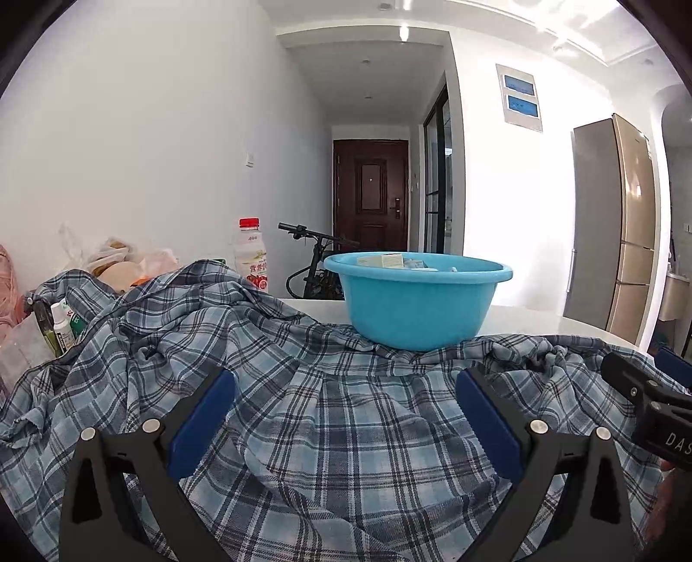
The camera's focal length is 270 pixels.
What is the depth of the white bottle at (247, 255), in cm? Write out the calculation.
Physical span ≈ 6.2 cm
Edges: (234, 256), (266, 254)
Apparent span = sqrt((266 - 234)^2 + (256 - 254)^2) = 32 px
Depth = focal length * physical span / apparent span = 270 * 6.2 / 32 = 52.3 cm
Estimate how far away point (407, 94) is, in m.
2.41
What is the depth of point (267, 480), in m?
0.14
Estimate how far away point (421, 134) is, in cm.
290.2
